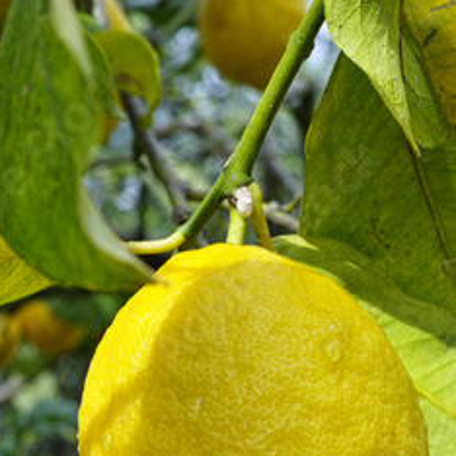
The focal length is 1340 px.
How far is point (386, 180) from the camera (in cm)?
42.0
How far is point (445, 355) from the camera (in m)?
0.411
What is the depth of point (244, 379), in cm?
37.4
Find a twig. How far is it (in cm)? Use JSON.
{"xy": [154, 156], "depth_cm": 56.8}
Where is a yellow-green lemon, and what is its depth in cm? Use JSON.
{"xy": [250, 12], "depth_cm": 71.4}
